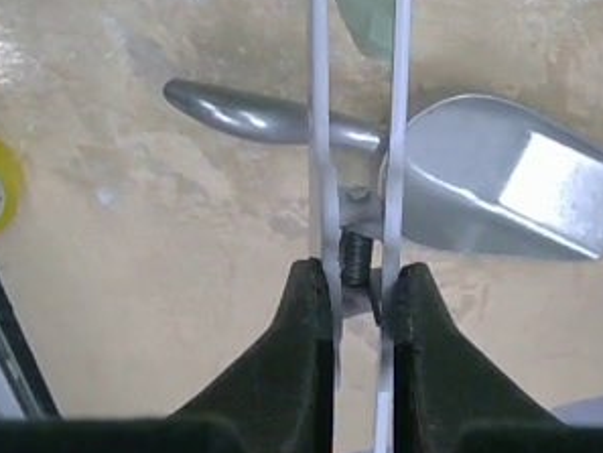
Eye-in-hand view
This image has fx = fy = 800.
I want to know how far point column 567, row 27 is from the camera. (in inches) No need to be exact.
14 in
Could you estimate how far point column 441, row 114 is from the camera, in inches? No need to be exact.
15 in
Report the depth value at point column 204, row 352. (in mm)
446 mm
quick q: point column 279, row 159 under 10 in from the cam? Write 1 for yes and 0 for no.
0
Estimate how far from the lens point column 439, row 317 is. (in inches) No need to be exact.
4 in
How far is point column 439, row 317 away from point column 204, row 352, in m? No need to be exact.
0.35 m
